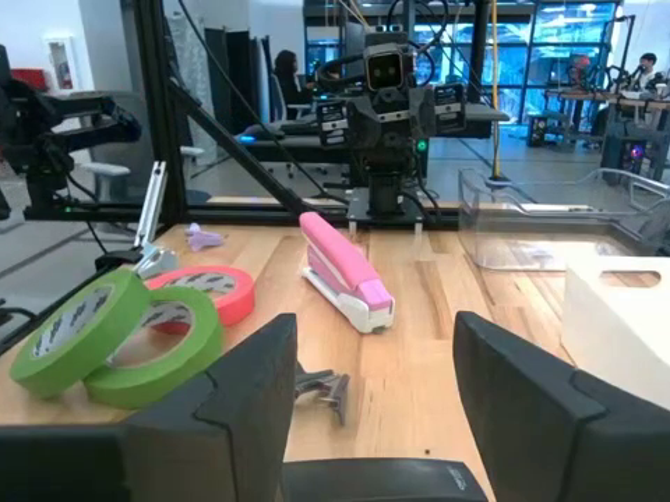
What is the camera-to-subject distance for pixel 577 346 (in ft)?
1.313

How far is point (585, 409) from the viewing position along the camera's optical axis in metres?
0.061

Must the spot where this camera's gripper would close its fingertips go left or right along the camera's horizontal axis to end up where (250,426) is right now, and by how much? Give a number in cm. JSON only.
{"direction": "left", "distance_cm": 2.3}

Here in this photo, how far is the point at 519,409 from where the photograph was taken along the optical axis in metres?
0.075

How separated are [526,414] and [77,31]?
3.851 meters

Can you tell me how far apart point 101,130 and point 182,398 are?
89.6 cm

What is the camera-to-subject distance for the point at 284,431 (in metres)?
0.087

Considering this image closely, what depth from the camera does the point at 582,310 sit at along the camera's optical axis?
383 mm

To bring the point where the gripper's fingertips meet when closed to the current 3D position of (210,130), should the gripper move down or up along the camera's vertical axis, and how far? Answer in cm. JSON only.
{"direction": "up", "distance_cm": 21.4}

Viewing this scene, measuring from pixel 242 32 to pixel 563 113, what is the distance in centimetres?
319.5

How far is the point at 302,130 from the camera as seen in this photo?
127.3 centimetres

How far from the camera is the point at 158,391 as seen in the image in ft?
1.131

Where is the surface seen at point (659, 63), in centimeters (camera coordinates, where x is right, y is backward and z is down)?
(288.0, -396.6, -166.4)

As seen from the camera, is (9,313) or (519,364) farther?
(9,313)

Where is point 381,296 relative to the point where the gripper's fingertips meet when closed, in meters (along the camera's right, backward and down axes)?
(0.035, -0.335, 0.025)

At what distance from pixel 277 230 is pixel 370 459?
1.780 feet

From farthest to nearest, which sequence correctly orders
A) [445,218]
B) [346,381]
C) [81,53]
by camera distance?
1. [81,53]
2. [445,218]
3. [346,381]

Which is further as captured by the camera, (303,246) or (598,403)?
(303,246)

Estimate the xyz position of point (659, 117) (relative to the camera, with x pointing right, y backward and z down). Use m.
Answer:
(2.758, -3.798, -1.131)

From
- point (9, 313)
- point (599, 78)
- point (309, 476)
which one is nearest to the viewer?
point (309, 476)

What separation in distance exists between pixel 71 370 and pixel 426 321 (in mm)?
324

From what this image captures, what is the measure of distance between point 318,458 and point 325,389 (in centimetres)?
5.9

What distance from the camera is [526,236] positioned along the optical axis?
1.966ft

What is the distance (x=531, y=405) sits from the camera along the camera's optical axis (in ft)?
0.234

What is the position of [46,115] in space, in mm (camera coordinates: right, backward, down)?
(-485, -761, -229)

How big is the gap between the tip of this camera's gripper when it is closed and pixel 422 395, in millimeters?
282

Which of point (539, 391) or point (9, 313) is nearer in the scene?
point (539, 391)
